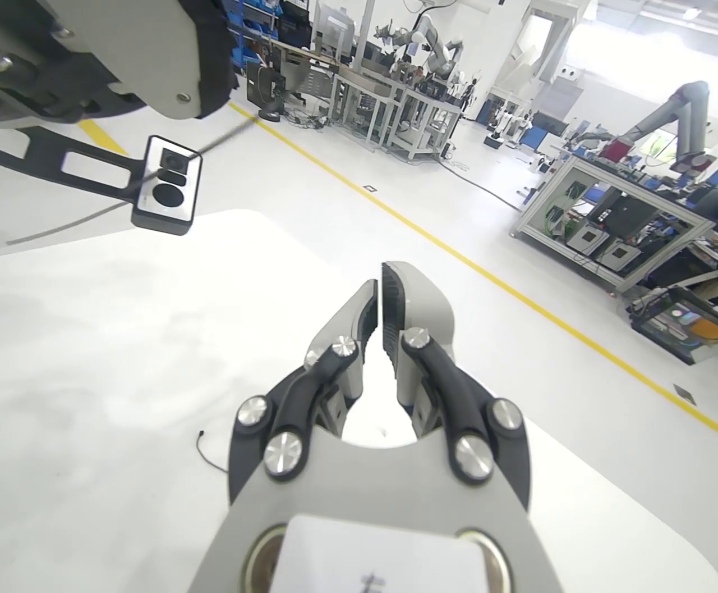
Find the depth of the point at (88,112). A rough figure will do.
Somewhere near 11 centimetres.
What's the distance from my viewpoint to the point at (119,360)? A rough figure will do.
29 centimetres.
Estimate the distance between the camera and the point at (599,154). A rough figure will do.
253 centimetres.
Range to the point at (111,562)? A rough figure will do.
Close to 19 centimetres.
Not the pixel distance, the real one: how far is the point at (396,198) from the point at (598,74)? A rough figure will do.
About 486 centimetres, straight-line.
Which is more close to camera, the point at (598,74) or the point at (619,484)?
That would be the point at (619,484).
What's the depth of the point at (396,198) in this frame? A rough figure will do.
I'd estimate 262 centimetres.
